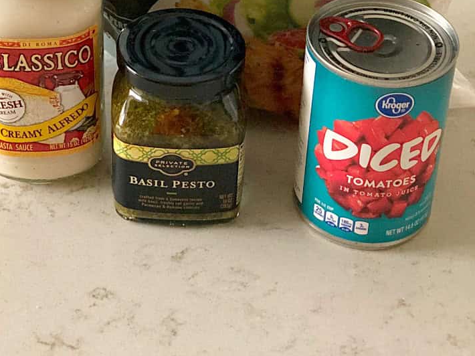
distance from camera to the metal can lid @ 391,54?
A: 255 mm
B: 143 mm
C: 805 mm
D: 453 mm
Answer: C
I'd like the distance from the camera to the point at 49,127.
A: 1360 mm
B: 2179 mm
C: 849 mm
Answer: C
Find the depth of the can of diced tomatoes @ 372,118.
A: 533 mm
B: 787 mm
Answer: B
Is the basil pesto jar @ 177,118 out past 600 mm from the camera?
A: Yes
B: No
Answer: A
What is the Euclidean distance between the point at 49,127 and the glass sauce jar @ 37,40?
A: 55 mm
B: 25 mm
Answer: A
